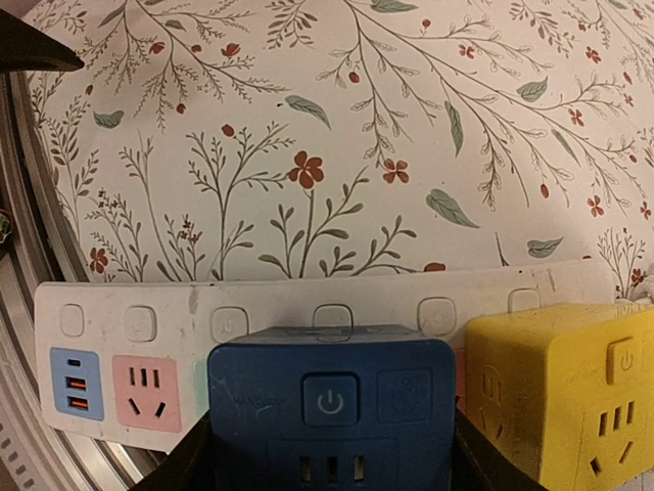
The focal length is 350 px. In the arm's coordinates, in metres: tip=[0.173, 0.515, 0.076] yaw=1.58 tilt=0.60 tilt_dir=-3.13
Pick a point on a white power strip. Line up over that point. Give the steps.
White power strip: at (128, 386)
Spot straight below the gripper: (332, 423)
Offset right in the image ~ -0.091 m
Offset up in the image ~ -0.002 m
Image right, in the arm's axes = (cos(yaw), sin(yaw)) = (cos(1.58), sin(1.58)) = (-0.009, 1.000)
Image up, in the arm's axes = (-sin(yaw), cos(yaw)) = (-1.000, -0.009)
Move = offset right * image right + offset up * image up = -0.091 * (-0.009, 1.000) + (-0.002) * (-1.000, -0.009) = (0.003, -0.091) m
Goal = tip + move = (0.173, 0.515) + (0.003, -0.091) = (0.176, 0.424) m
Length of the move = sqrt(0.003**2 + (-0.091)**2) = 0.091 m
Lined up to begin with (within 0.02 m)? 0.091 >= 0.02, so no
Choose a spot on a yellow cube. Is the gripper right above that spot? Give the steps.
Yellow cube: at (559, 375)
Spot straight below the gripper: (332, 423)
Offset right in the image ~ 0.059 m
Offset up in the image ~ 0.013 m
Image right, in the arm's axes = (cos(yaw), sin(yaw)) = (cos(1.58), sin(1.58)) = (-0.009, 1.000)
Image up, in the arm's axes = (-sin(yaw), cos(yaw)) = (-1.000, -0.009)
Move = offset right * image right + offset up * image up = 0.059 * (-0.009, 1.000) + 0.013 * (-1.000, -0.009) = (-0.014, 0.059) m
Goal = tip + move = (0.173, 0.515) + (-0.014, 0.059) = (0.159, 0.574) m
Length of the move = sqrt((-0.014)**2 + 0.059**2) = 0.061 m
Lined up (within 0.02 m)? 0.061 >= 0.02, so no
